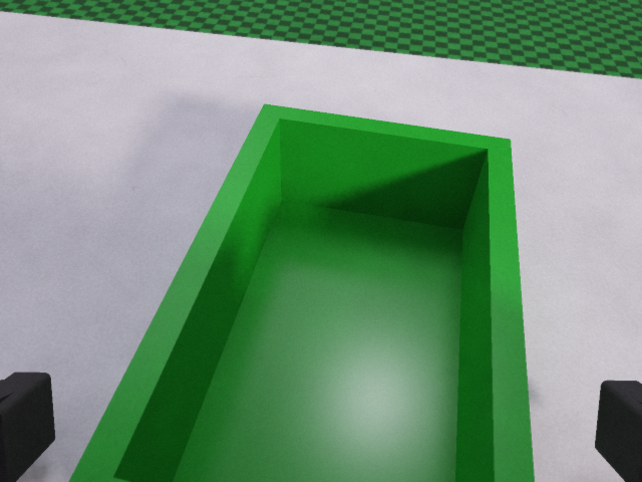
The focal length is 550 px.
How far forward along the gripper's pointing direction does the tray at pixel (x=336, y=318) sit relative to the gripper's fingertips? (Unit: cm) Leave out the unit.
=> 3.0
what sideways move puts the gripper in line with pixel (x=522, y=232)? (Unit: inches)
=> right: 2.4
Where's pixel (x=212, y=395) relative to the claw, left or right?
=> left
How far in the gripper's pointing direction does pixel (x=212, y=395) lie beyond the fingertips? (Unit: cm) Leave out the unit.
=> 1.2
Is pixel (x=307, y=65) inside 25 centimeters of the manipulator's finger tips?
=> Yes
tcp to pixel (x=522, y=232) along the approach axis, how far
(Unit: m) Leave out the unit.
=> 0.063
